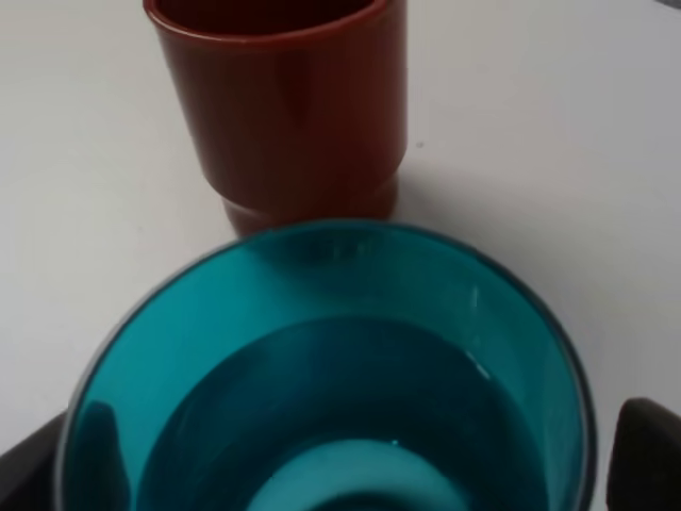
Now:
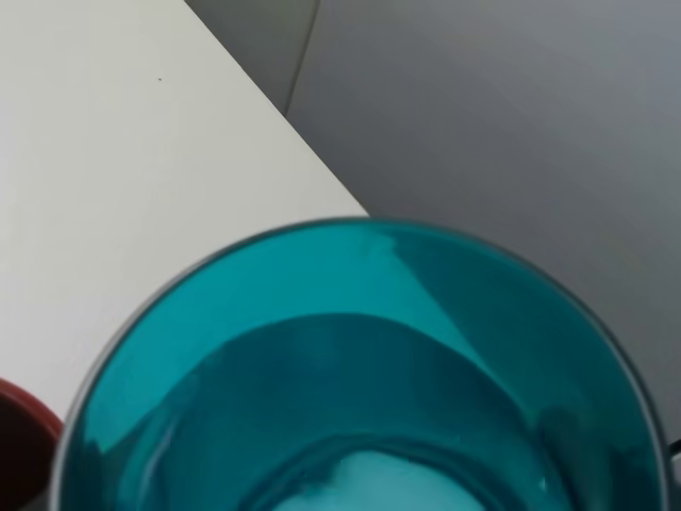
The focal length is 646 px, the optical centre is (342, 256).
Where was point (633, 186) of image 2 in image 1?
out of view
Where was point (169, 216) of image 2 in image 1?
out of view
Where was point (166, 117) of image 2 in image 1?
out of view
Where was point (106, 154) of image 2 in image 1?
out of view
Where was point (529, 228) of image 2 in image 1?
out of view
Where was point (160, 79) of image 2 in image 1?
out of view
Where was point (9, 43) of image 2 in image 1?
out of view
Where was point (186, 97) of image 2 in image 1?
out of view
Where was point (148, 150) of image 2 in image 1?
out of view
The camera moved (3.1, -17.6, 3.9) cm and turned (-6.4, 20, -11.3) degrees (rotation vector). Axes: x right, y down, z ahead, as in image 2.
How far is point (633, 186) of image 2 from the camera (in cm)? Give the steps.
Match in image 1: out of view, so can't triangulate
Depth by eye ≈ 35.1 cm
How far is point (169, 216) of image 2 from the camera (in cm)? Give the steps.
Match in image 1: out of view, so can't triangulate
Depth by eye ≈ 29.6 cm
